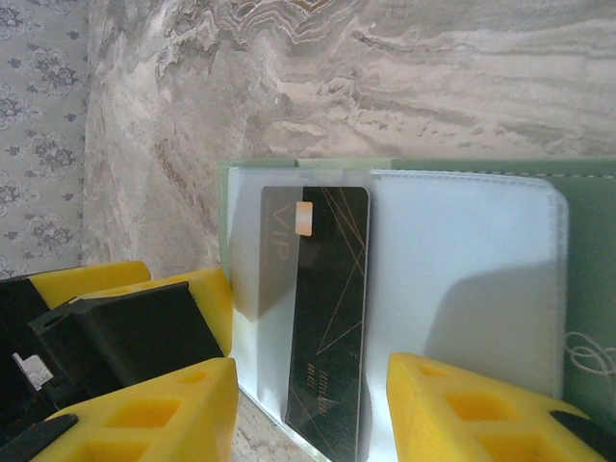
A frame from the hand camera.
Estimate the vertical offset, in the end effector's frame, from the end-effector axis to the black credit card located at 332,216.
up by 26 mm
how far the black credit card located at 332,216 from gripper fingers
47 mm
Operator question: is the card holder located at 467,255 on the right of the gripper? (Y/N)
Y
